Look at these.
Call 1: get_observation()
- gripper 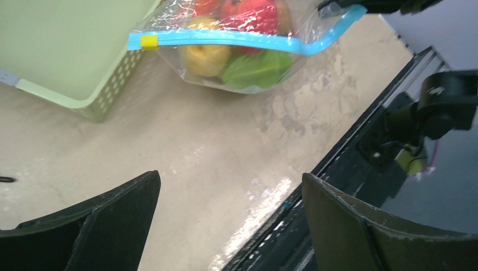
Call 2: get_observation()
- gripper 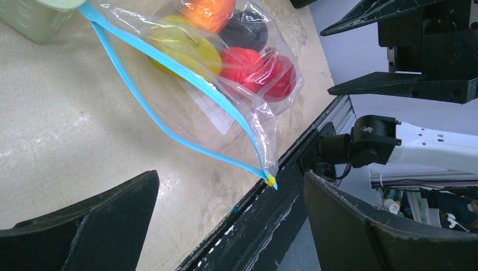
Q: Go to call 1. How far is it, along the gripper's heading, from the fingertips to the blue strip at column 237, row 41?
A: Around 0.122 m
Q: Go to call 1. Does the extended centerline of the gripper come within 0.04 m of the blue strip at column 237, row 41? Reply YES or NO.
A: YES
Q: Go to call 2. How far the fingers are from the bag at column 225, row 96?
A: Around 0.094 m
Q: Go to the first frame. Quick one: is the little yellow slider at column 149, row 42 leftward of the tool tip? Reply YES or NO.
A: YES
